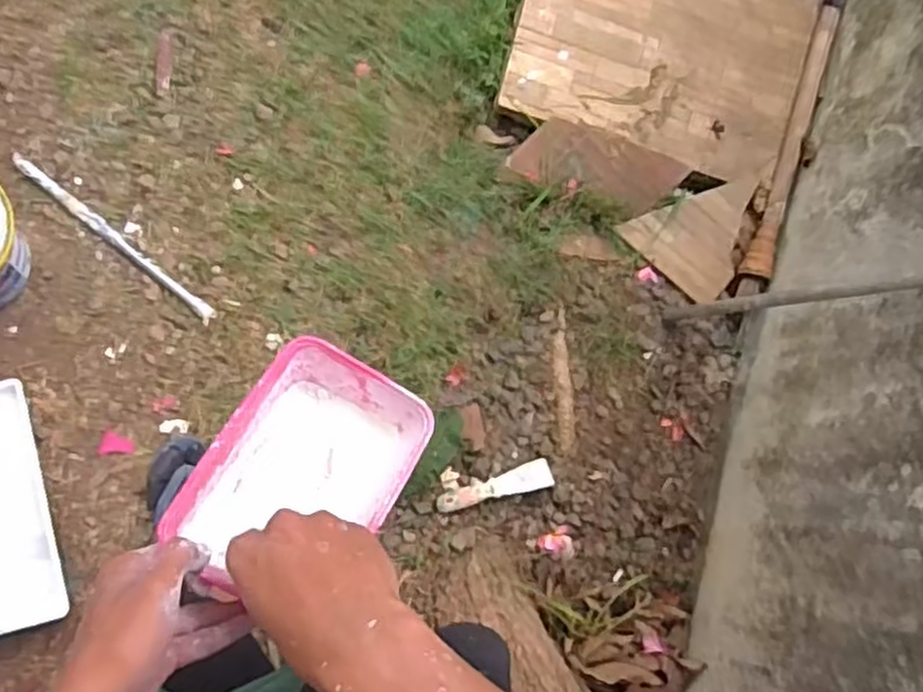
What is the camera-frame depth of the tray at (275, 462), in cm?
51.9
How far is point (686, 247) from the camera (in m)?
1.455
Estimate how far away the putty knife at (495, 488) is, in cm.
133.9
